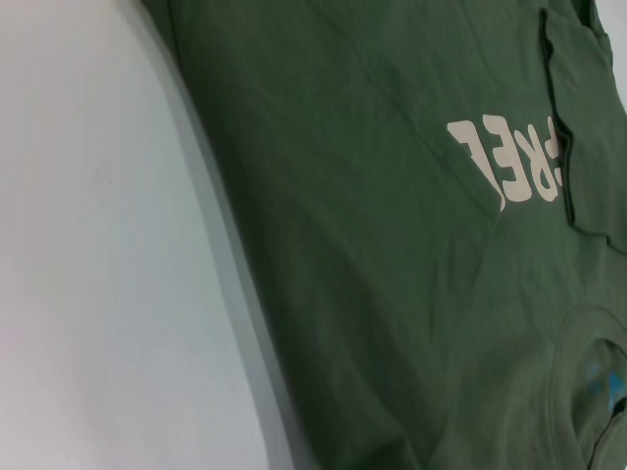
What is the Euclidean distance between point (580, 389) and point (122, 329)? Measure in meters. Round it.
0.27 m
If you measured straight from point (165, 23) to point (14, 112) with a ruler, what would you get? Measure in meters. Round it.
0.06 m
Point (580, 389) or point (165, 23), which one's closer?
point (165, 23)
What distance is there between point (617, 156) and point (563, 265)? Measure in meters. Round it.
0.16 m
Is point (14, 112) less than 0.12 m away from where the picture was taken? (Y/N)
N
Camera-to-point (563, 265) range? Measure in meters. Round it.
0.37 m
